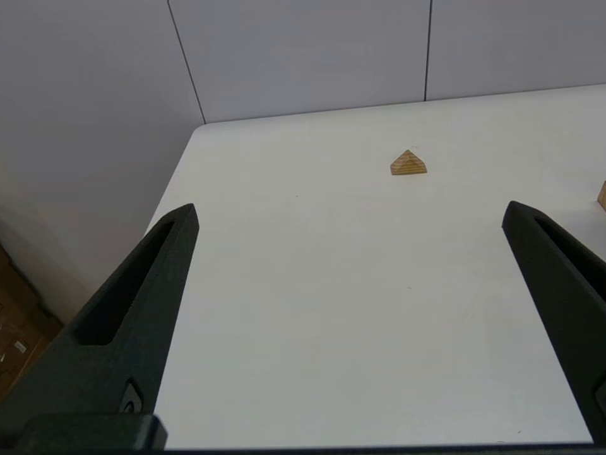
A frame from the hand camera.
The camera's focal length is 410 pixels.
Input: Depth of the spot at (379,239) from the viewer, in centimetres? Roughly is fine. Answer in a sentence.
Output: From the viewpoint of this photo, the spot at (379,239) is 46 cm away.
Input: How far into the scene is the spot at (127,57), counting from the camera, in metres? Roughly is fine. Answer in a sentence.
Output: Along the camera's viewing axis, the spot at (127,57) is 0.68 m out.
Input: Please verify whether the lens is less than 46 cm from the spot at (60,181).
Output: No
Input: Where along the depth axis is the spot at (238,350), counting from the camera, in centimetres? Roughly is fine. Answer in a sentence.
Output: The depth of the spot at (238,350) is 37 cm.
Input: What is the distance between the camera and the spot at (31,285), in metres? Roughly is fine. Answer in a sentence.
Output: The spot at (31,285) lies at roughly 1.13 m from the camera.
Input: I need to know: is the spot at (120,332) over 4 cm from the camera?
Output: Yes
